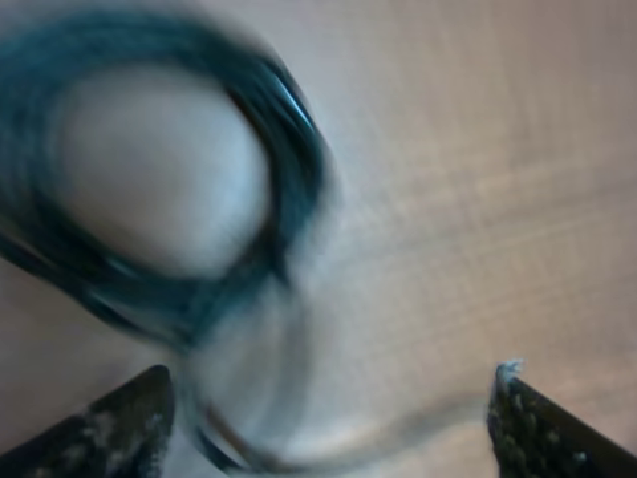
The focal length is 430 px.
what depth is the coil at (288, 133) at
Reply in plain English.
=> Depth: 17.0 centimeters.
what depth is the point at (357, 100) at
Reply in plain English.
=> Depth: 17.8 centimeters.
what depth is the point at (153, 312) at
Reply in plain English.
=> Depth: 15.8 centimeters.
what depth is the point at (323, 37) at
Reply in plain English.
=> Depth: 17.3 centimeters.
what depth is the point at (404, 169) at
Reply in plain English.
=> Depth: 18.6 centimeters.
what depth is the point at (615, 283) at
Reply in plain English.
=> Depth: 22.8 centimeters.
